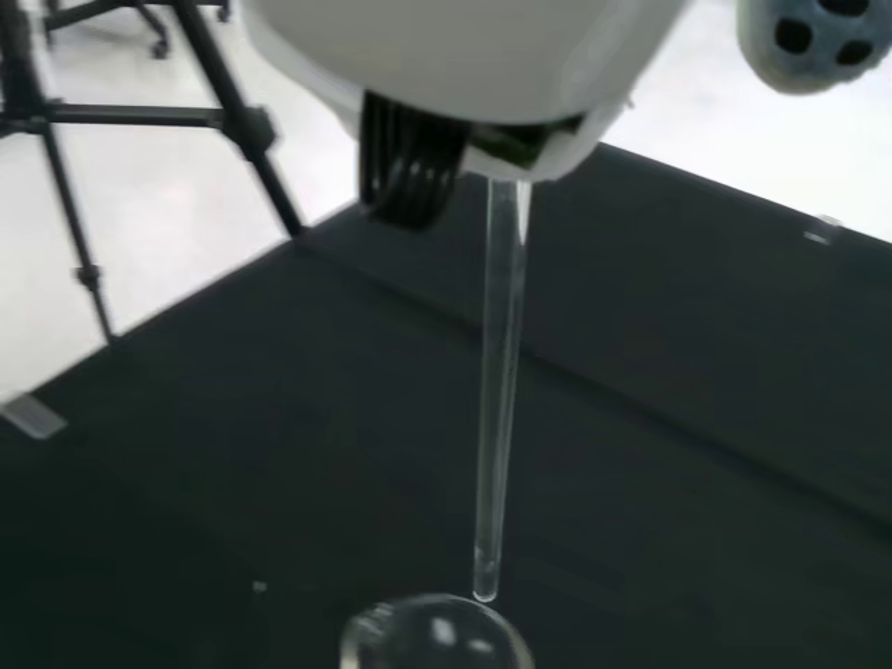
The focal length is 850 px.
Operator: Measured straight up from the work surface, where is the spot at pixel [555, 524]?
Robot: 0.0 cm
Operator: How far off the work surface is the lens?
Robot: 40.0 cm
